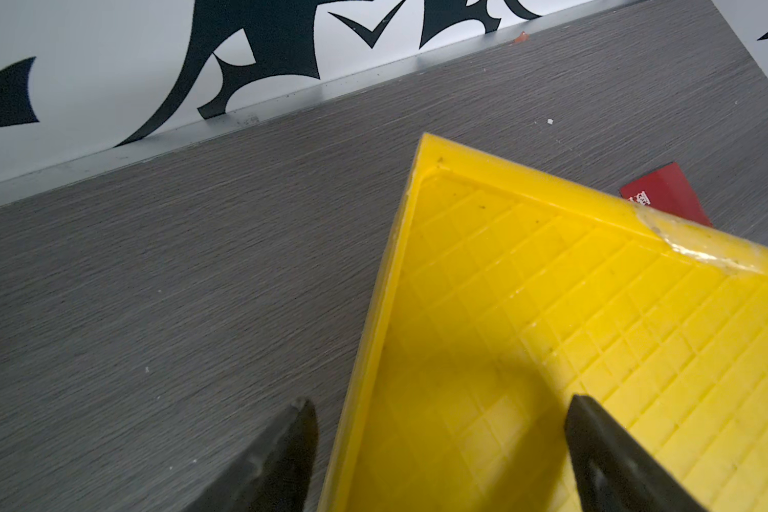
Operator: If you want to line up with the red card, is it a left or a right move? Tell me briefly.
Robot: From what I can see, right.
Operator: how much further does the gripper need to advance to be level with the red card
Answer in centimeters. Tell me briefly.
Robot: Still 32.2 cm.
